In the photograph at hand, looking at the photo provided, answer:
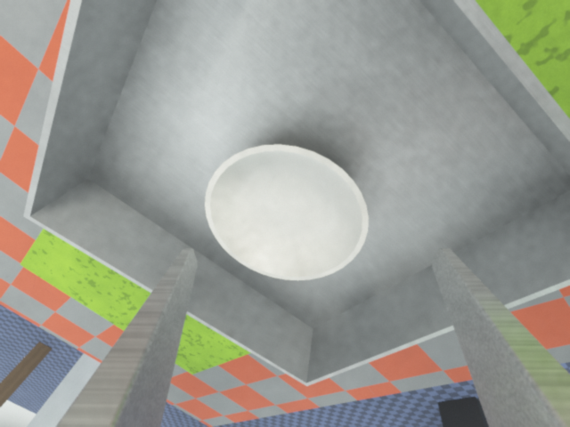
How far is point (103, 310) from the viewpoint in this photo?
296 millimetres

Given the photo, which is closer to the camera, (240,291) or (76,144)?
(76,144)

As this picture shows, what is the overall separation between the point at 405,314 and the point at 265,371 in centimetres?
19.8

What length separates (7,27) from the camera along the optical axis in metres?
0.153

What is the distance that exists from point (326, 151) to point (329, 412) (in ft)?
6.944

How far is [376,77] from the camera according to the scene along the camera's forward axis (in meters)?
0.129

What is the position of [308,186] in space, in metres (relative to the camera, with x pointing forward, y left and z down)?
(0.162, -0.013, -0.015)

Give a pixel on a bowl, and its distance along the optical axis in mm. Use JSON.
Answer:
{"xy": [286, 212], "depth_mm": 175}

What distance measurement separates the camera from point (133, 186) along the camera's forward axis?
0.191 meters

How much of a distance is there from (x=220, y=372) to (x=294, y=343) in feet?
0.524

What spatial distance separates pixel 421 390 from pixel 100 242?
178.0 cm

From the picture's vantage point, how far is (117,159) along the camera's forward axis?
0.181m

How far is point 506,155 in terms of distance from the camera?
138mm

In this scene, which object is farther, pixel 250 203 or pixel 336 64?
pixel 250 203

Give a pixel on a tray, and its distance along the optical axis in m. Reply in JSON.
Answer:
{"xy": [338, 96], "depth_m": 0.137}

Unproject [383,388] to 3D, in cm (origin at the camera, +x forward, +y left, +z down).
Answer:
(28.7, -9.7, 17.2)

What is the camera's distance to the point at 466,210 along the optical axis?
157 mm

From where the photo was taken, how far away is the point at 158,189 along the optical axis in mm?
189

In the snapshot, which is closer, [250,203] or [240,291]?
[250,203]
